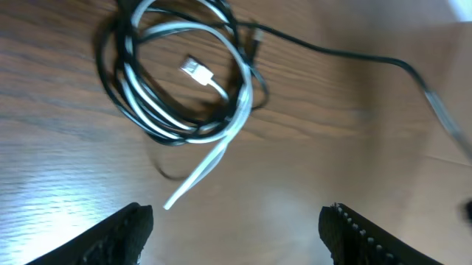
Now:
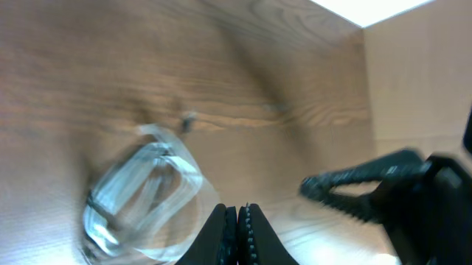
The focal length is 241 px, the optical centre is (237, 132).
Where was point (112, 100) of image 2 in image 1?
[201, 92]
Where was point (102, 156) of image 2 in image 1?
[176, 168]
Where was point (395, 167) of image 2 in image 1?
moved
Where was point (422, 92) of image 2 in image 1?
out of view
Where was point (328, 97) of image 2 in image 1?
[407, 105]
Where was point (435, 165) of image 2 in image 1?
moved
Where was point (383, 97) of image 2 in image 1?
[457, 113]
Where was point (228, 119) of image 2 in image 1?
[316, 126]
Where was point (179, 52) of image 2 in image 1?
[289, 30]
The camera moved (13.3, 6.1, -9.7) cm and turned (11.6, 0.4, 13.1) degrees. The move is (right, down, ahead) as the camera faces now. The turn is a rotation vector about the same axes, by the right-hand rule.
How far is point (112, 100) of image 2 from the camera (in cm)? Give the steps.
Same point in image 1: (201, 92)
Lens distortion: small
With the camera's turn undone = (201, 92) rotated by (-11.6, -0.4, -13.1) degrees = (197, 150)
Shift in x = 197 - 112 = 85 px
Pixels from centre = 197 - 237 = -40 px
Depth = (focal length * move right - pixels from centre * move ahead) / shift = (241 * 13.3 - (-40) * (-9.7)) / 85 = (3205.3 - 388) / 85 = 2817.3 / 85 = 33.1 cm
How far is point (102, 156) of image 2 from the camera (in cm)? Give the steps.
Same point in image 1: (176, 168)
Lens distortion: small
With the camera's turn undone = (176, 168) rotated by (-11.6, -0.4, -13.1) degrees = (187, 234)
Shift in x = 187 - 102 = 85 px
Pixels from centre = 187 - 237 = -50 px
Depth = (focal length * move right - pixels from centre * move ahead) / shift = (241 * 13.3 - (-50) * (-9.7)) / 85 = (3205.3 - 485) / 85 = 2720.3 / 85 = 32.0 cm
